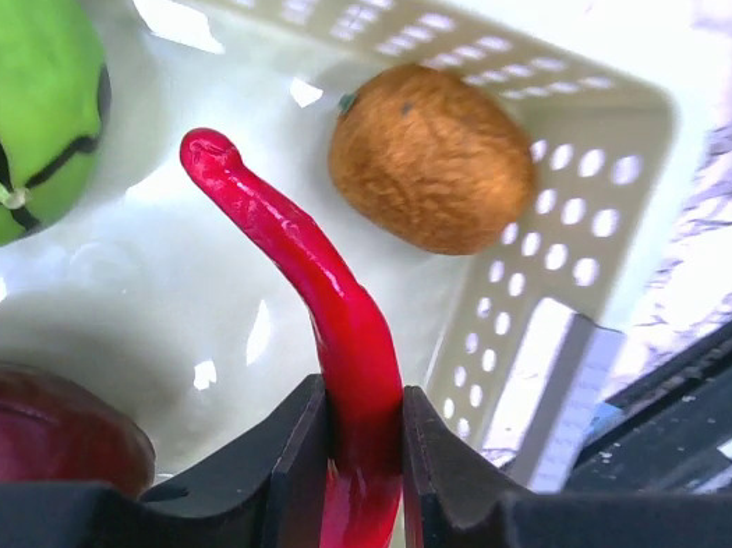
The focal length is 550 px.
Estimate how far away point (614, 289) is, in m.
0.14
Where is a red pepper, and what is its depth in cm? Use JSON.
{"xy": [356, 349], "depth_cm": 12.0}
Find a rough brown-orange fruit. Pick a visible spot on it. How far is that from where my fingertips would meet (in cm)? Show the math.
Where the fingertips would meet: at (362, 397), depth ≈ 14.9 cm
Rough brown-orange fruit: at (430, 161), depth ≈ 15.7 cm
Forward = object depth - fingertip depth = 15.7 - 14.9 = 0.8 cm
Right of the fingertips ≈ 1.9 cm
Down from the fingertips ≈ -6.7 cm
Distance = √(forward² + right² + down²) = √(0.8² + 1.9² + (-6.7)²) = 7.0 cm
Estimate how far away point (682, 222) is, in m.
0.24
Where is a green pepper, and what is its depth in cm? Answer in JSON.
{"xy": [24, 92], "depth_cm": 11.0}
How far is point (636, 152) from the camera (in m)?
0.14
